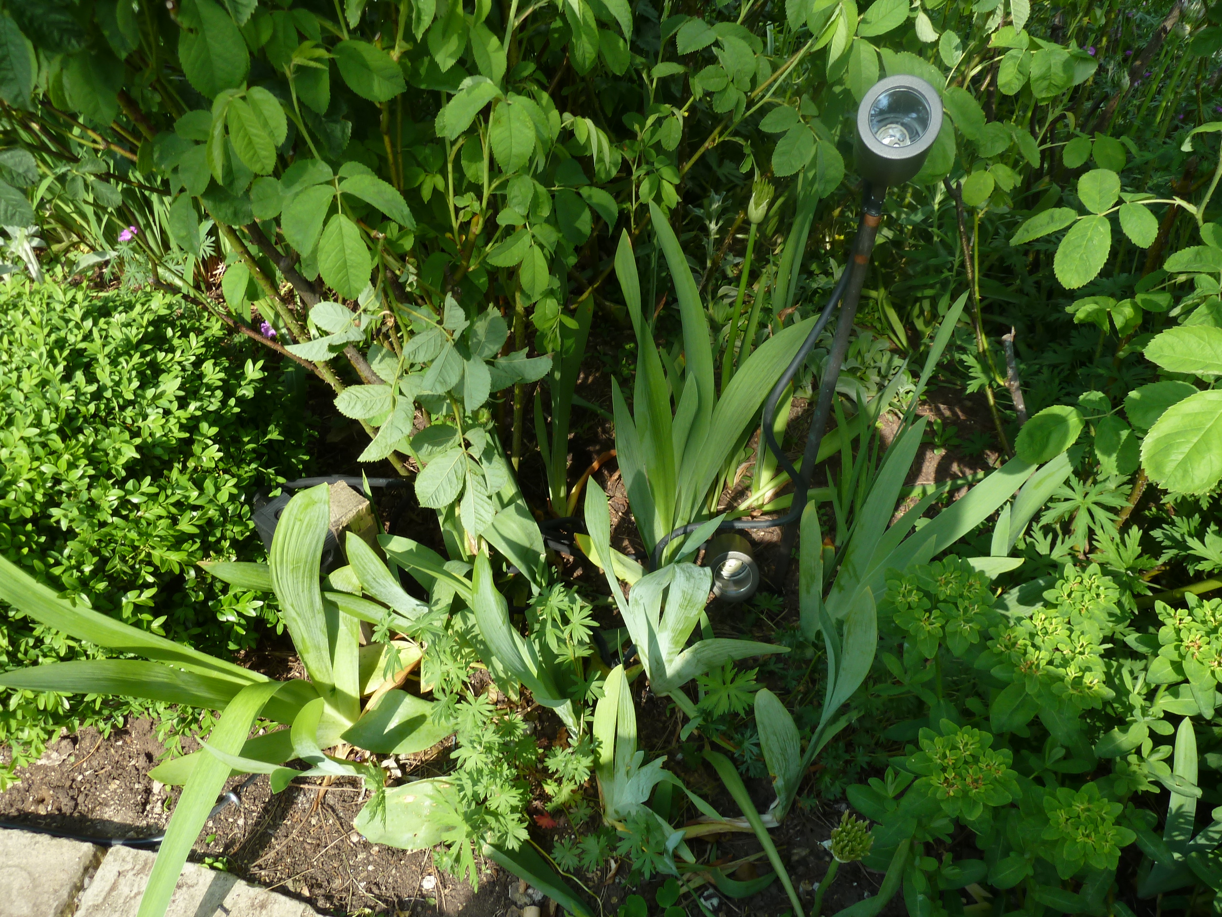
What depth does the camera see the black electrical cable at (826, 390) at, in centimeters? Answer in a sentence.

The z-distance from the camera to the black electrical cable at (826, 390) is 81.0 centimeters.

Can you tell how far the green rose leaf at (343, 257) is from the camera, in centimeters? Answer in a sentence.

The range from the camera to the green rose leaf at (343, 257) is 61.4 centimeters.

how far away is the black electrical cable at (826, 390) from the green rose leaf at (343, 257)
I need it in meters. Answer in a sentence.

The direct distance between the green rose leaf at (343, 257) and the black electrical cable at (826, 390) works out to 0.435 meters.

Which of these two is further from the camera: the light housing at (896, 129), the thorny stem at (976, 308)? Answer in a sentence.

When the light housing at (896, 129) and the thorny stem at (976, 308) are compared by camera distance, the farther is the thorny stem.

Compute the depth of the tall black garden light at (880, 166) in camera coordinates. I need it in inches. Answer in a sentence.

Measured from the camera, the tall black garden light at (880, 166) is 25.3 inches away.

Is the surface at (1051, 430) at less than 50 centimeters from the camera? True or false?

False.

